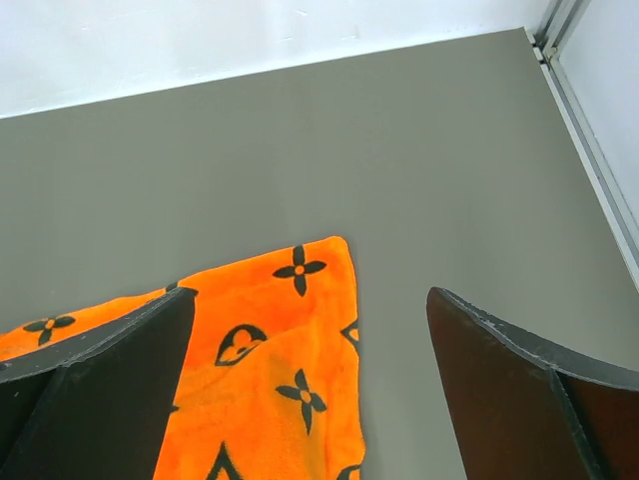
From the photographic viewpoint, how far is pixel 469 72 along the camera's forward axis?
501 millimetres

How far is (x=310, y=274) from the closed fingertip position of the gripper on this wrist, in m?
0.25

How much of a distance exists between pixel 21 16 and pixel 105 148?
156 mm

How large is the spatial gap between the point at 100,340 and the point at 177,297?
0.04 meters

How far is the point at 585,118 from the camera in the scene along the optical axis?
47.4 cm

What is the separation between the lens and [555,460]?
0.234ft

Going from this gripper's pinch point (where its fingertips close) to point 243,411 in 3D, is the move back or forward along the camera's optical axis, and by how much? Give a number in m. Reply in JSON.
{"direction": "forward", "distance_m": 0.140}

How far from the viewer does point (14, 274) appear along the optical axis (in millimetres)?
439

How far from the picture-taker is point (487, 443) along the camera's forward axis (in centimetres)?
9.9

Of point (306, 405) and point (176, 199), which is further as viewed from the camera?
point (176, 199)

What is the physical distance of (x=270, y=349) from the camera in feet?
1.10

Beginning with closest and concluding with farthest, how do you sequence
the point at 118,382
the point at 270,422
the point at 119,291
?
the point at 118,382 → the point at 270,422 → the point at 119,291

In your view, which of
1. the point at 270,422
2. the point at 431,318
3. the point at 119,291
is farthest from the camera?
the point at 119,291

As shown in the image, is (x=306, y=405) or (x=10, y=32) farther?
(x=10, y=32)

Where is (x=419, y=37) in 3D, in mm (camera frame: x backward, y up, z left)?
(-521, 270, -132)

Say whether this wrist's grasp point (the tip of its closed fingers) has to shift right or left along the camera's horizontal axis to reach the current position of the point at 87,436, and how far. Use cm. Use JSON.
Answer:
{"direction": "left", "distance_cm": 4.4}

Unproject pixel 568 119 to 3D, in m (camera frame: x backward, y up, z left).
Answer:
(-0.469, 0.145, -0.299)

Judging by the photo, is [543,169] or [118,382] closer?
[118,382]

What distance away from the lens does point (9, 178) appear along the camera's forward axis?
49.4 centimetres

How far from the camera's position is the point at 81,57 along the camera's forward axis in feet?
1.59

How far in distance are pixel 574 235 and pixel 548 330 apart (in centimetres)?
10.9

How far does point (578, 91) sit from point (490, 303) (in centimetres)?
31.1

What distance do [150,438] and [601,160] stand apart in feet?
1.70

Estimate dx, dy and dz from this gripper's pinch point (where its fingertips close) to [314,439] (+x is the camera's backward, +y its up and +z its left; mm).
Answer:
(-151, -134, 2)

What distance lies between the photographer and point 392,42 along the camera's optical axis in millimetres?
521

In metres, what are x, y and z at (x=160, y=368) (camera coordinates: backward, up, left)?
(-0.115, -0.038, 0.048)
